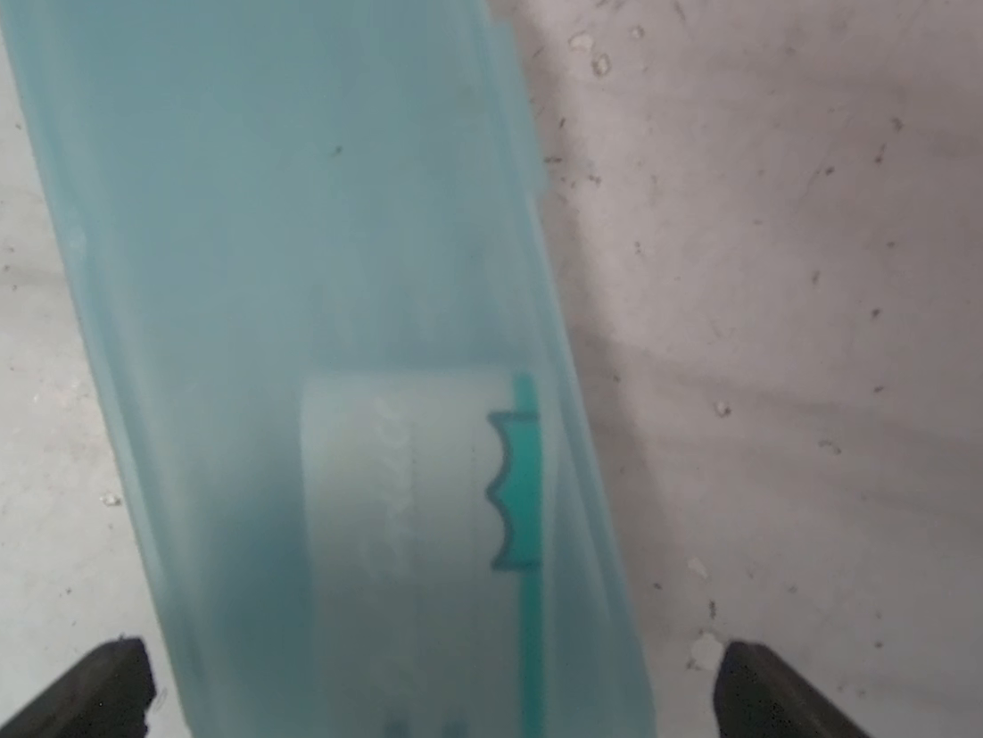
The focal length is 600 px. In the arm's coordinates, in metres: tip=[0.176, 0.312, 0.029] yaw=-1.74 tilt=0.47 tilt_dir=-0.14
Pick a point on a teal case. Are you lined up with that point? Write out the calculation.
Teal case: at (262, 57)
Going straight down, the gripper lands at: (441, 633)
Gap right in the image: about -0.031 m
Gap up in the image: about 0.095 m
Image right, in the arm's axes = (cos(yaw), sin(yaw)) = (cos(-1.74), sin(-1.74)) = (-0.168, -0.986)
Image up, in the arm's axes = (-sin(yaw), cos(yaw)) = (0.986, -0.168)
Move = gap right * image right + gap up * image up = -0.031 * (-0.168, -0.986) + 0.095 * (0.986, -0.168) = (0.099, 0.015) m
New position = tip + move = (0.176, 0.312) + (0.099, 0.015) = (0.275, 0.327) m
Length of the move = sqrt(0.099^2 + 0.015^2) = 0.100 m
Lined up (within 0.02 m)? 0.100 >= 0.02, so no
